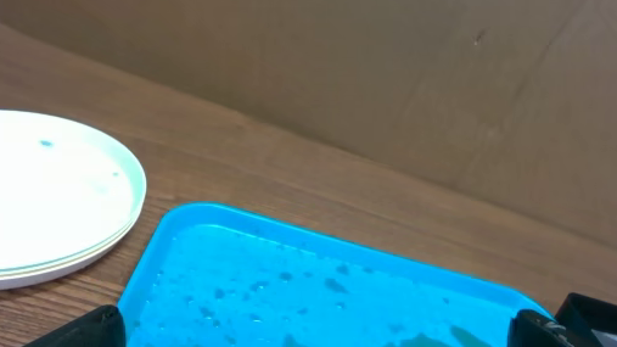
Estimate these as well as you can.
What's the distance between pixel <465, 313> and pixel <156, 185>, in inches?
~13.0 in
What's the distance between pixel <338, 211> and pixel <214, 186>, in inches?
~5.8 in
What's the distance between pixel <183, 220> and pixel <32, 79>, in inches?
~11.4 in
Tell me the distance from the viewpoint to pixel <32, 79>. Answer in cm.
~46.9 cm
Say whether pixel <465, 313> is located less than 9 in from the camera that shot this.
no
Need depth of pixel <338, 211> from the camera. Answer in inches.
~18.4 in
